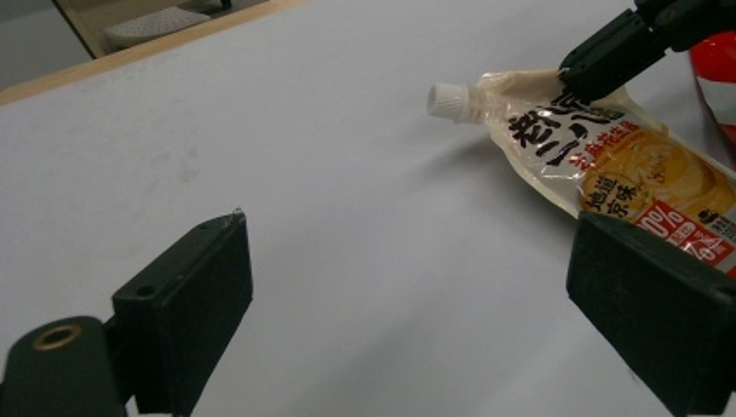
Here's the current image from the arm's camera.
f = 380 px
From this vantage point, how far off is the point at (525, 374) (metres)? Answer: The point at (525, 374) appears at a camera distance of 0.141 metres.
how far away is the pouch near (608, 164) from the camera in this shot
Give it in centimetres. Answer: The z-distance from the camera to the pouch near (608, 164) is 17.8 centimetres.
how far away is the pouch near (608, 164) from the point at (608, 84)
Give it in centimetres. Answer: The direct distance between the point at (608, 84) and the pouch near (608, 164) works out to 4.6 centimetres.
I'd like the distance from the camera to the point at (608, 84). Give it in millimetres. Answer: In camera coordinates, the point at (608, 84) has a depth of 193 millimetres.
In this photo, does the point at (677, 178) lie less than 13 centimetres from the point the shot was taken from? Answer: no
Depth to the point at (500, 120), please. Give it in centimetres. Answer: The camera is separated from the point at (500, 120) by 20.5 centimetres.
